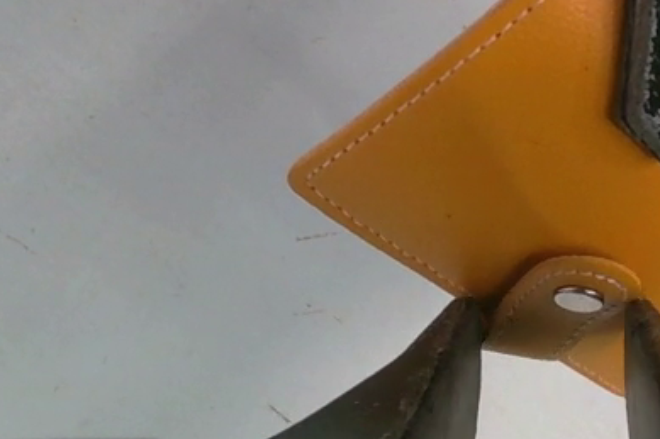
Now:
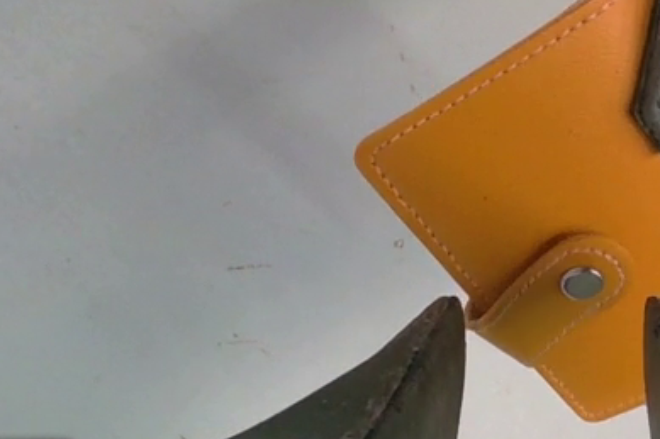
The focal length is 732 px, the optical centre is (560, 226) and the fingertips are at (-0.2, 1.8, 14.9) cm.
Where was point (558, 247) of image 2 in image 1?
[539, 268]
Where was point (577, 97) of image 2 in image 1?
[539, 103]
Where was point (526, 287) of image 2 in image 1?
[518, 303]
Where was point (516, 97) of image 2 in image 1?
[464, 106]
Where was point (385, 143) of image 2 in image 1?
[320, 166]
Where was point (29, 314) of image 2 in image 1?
[125, 297]
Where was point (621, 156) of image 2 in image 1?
[608, 168]
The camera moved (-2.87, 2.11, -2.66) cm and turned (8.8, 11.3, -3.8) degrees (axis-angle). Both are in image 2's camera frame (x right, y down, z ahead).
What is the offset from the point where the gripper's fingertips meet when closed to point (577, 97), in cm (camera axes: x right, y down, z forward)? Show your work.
In image 1: (539, 103)
Lens distortion: small
With the camera's turn undone = (539, 103) rotated by (-8.8, -11.3, 3.8) degrees = (398, 209)
Disparity in x = 398 − 577 = -179 px
Pixels from centre = 398 − 560 = -162 px
Depth = (focal length × move right − pixels from centre × move ahead) / disparity = (732 × (-2.87) − (-162) × (-2.66)) / (-179) = (-2100.84 − 430.92) / (-179) = -2531.76 / (-179) = 14.1 cm
Right of the camera = (x − centre x) × depth / focal length = (577 − 560) × 14.1 / 732 = 0.3 cm
Down from the camera = (y − centre y) × depth / focal length = (97 − 226) × 14.1 / 732 = -2.5 cm
From the fingertips = (right, down, depth) − fingertips = (0.3, -2.5, 14.1) − (-0.2, 1.8, 14.9) = (0.5, -4.3, -0.8) cm
Between the fingers? no
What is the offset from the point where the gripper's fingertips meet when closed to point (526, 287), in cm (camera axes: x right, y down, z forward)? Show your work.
In image 1: (518, 303)
Lens distortion: small
With the camera's turn undone = (518, 303) rotated by (-8.8, -11.3, 3.8) degrees = (357, 416)
Disparity in x = 357 − 526 = -169 px
Pixels from centre = 357 − 560 = -203 px
Depth = (focal length × move right − pixels from centre × move ahead) / disparity = (732 × (-2.87) − (-203) × (-2.66)) / (-169) = (-2100.84 − 539.98) / (-169) = -2640.82 / (-169) = 15.6 cm
Right of the camera = (x − centre x) × depth / focal length = (526 − 560) × 15.6 / 732 = -0.7 cm
Down from the camera = (y − centre y) × depth / focal length = (287 − 226) × 15.6 / 732 = 1.3 cm
From the fingertips = (right, down, depth) − fingertips = (-0.7, 1.3, 15.6) − (-0.2, 1.8, 14.9) = (-0.5, -0.5, 0.7) cm
Between the fingers? maybe
